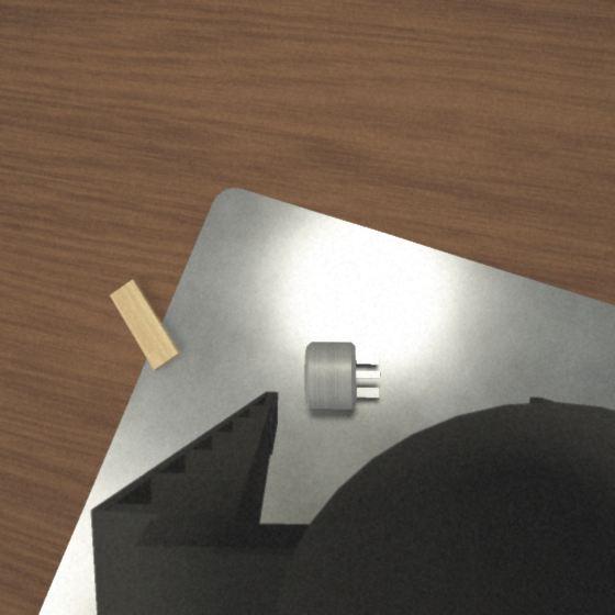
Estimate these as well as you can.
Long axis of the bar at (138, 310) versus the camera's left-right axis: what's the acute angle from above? About 56 deg.
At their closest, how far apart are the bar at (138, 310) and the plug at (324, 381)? About 3.8in.
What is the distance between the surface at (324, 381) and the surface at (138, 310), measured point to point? About 6.1in.
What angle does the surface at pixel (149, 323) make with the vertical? About 89 deg.
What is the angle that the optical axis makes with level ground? About 78 deg.
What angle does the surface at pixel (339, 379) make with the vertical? About 86 deg.
